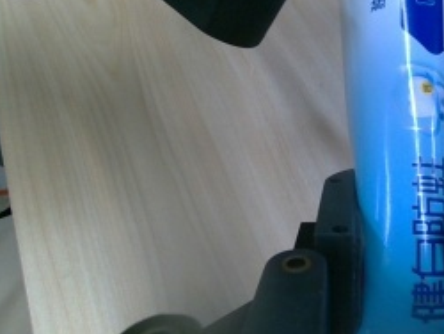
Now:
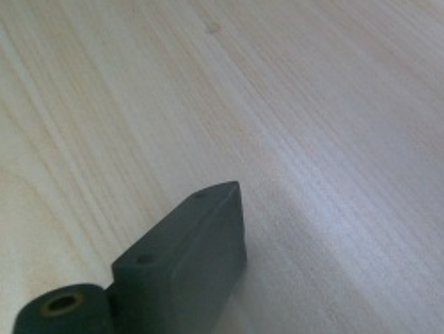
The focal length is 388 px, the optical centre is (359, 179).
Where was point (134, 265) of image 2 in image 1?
on the gripper
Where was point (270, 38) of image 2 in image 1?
hidden
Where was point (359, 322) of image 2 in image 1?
out of view
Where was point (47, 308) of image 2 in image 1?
on the gripper
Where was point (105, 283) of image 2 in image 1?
out of view
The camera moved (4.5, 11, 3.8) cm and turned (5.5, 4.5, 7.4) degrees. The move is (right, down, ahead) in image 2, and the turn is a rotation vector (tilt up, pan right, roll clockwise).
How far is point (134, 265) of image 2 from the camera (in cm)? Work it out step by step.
In image 1: it moves with the camera, so can't triangulate
Depth by eye ≈ 5.8 cm
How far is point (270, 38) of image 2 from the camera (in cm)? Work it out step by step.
In image 1: hidden, so can't triangulate
Depth by eye ≈ 14.5 cm
